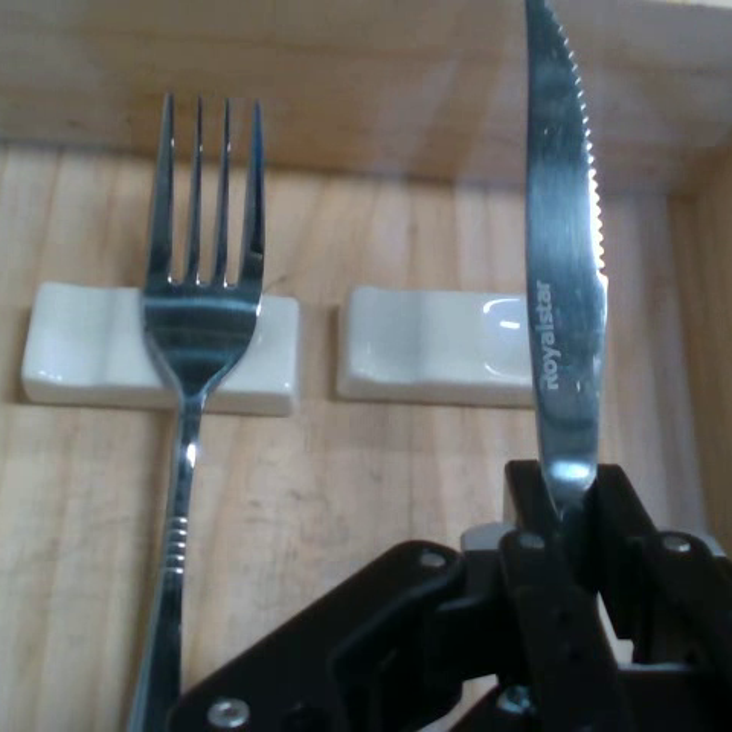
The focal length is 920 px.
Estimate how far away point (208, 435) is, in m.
0.271
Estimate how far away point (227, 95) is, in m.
0.278
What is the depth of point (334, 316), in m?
0.290
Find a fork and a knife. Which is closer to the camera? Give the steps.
Fork: pixel (202, 321), depth ≈ 25.7 cm
Knife: pixel (568, 292), depth ≈ 17.7 cm
Depths: 17.7 < 25.7
Answer: knife
